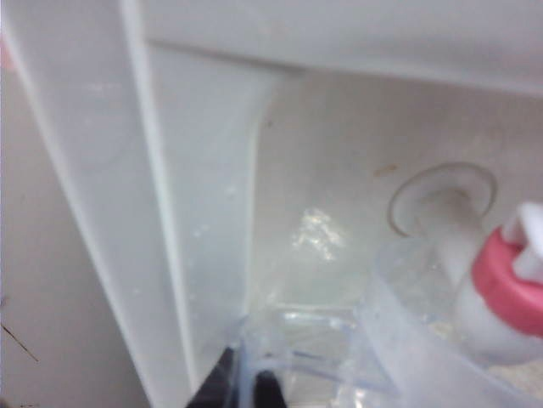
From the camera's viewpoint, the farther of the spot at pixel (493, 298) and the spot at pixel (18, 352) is the spot at pixel (18, 352).
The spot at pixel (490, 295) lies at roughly 8.0 cm from the camera.
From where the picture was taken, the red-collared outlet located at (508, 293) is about 7.5 cm away.
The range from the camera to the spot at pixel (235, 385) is 8.0 cm.
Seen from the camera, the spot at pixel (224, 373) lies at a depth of 8.3 cm.
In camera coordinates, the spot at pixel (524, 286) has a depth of 7.3 cm.
